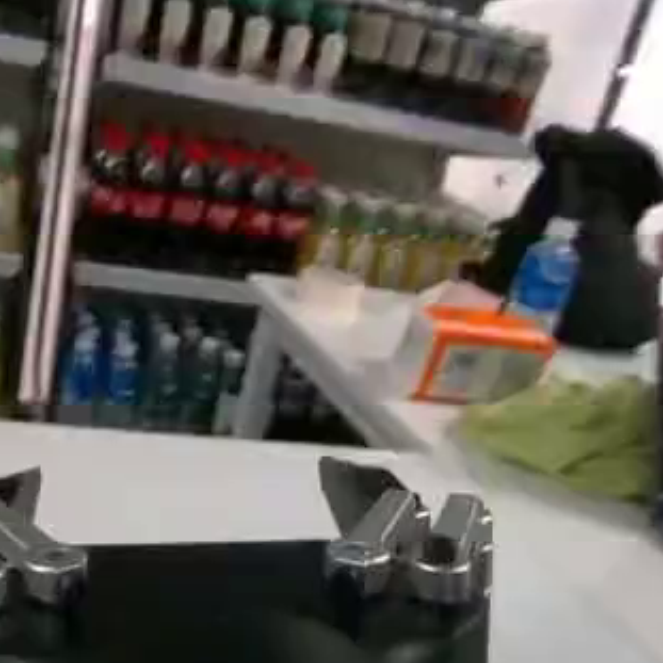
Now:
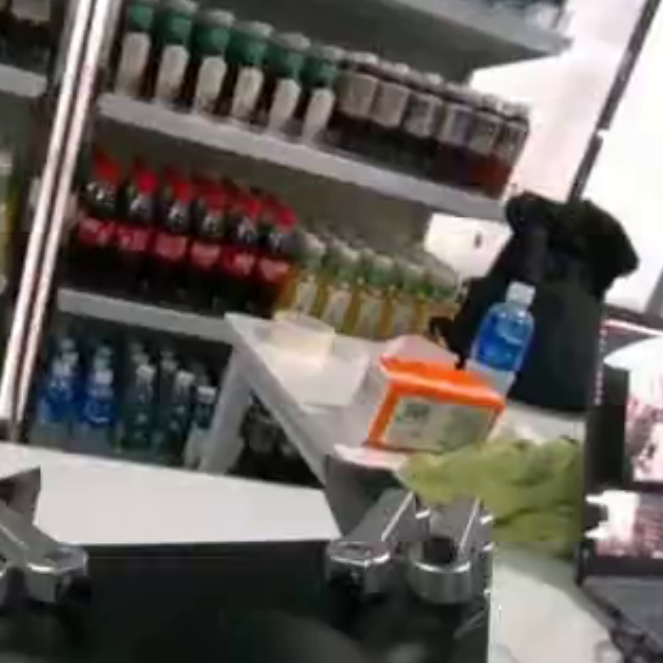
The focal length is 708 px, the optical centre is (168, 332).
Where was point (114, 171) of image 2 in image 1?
[121, 137]
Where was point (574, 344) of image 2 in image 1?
[614, 279]
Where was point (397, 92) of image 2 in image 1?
[411, 31]
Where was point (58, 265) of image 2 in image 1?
[73, 238]
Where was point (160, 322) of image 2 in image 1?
[182, 289]
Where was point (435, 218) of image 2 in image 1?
[454, 161]
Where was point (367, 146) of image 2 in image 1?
[383, 90]
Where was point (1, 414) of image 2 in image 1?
[25, 394]
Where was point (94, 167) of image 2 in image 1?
[101, 134]
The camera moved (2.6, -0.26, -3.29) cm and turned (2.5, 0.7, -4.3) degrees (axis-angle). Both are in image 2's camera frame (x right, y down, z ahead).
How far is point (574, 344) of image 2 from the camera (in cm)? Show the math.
Match in image 1: (614, 279)
Lens distortion: small
With the camera's turn undone = (614, 279) rotated by (-2.5, -0.7, 4.3) degrees = (603, 343)
Parallax in x = 603 - 574 = 29 px
Pixels from centre = 603 - 168 = 435 px
Depth = (focal length * move right - pixels from centre * move ahead) / parallax = (708 * 2.6 - 435 * (-3.29)) / 29 = (1840.8 - (-1431.15)) / 29 = 3271.95 / 29 = 112.8 cm
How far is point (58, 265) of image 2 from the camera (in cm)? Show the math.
Match in image 1: (73, 238)
Lens distortion: small
With the camera's turn undone = (73, 238) rotated by (-2.5, -0.7, 4.3) degrees = (71, 262)
Parallax in x = 71 - 58 = 13 px
Pixels from centre = 71 - 168 = -97 px
Depth = (focal length * move right - pixels from centre * move ahead) / parallax = (708 * 2.6 - (-97) * (-3.29)) / 13 = (1840.8 - 319.13) / 13 = 1521.67 / 13 = 117.1 cm
